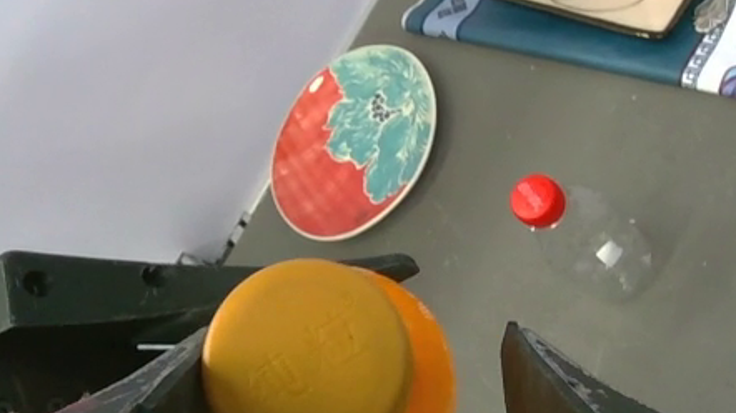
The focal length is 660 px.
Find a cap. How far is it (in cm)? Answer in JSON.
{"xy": [537, 199], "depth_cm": 37.7}
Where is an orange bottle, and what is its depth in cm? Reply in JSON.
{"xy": [328, 365], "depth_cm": 11.8}
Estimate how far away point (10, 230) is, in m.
0.68
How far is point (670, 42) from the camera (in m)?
0.52
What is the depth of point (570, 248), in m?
0.41
